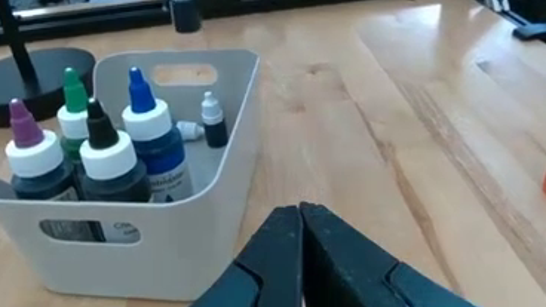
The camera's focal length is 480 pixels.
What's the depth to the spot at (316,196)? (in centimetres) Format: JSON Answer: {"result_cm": 35.5}
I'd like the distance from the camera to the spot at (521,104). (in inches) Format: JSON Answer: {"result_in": 17.2}
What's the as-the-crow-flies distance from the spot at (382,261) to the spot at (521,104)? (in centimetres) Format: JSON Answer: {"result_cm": 41.7}
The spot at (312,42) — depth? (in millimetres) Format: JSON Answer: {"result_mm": 596}
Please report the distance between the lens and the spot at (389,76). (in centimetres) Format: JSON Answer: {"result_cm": 50.2}
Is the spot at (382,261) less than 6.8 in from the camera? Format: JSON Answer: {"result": true}
